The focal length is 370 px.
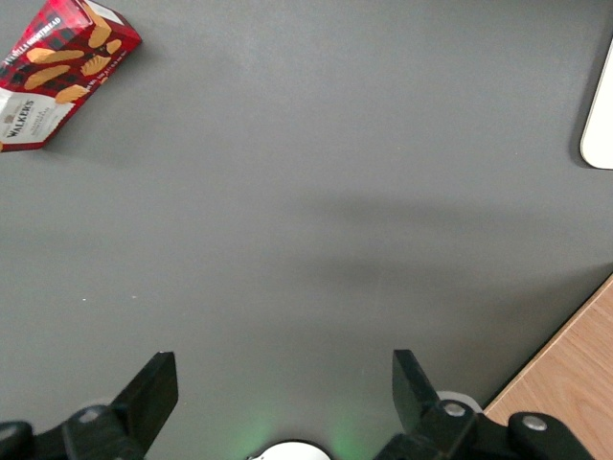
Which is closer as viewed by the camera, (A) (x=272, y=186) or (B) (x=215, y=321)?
(A) (x=272, y=186)

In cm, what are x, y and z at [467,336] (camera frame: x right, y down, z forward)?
(25.5, 16.4, 59.6)

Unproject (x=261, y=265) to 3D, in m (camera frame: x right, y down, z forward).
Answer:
(-0.072, 0.047, 0.563)

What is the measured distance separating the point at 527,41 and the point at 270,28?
1.034 ft

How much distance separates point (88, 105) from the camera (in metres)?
0.490

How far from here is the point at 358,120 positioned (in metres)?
0.488

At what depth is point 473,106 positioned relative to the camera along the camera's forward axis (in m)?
0.479

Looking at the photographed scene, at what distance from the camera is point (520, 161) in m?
0.501

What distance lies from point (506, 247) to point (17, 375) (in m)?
0.834

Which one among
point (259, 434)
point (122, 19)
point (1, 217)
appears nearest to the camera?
point (122, 19)

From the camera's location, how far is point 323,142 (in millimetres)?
499

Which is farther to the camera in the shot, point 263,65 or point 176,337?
point 176,337

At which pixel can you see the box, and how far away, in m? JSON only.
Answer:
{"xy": [58, 73], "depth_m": 0.414}

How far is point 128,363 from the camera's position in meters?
0.631

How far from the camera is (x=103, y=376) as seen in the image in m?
0.642

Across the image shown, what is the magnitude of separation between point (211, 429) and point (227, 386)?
0.349ft

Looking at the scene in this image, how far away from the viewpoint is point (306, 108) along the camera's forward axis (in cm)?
48.5

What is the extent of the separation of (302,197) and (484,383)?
443mm
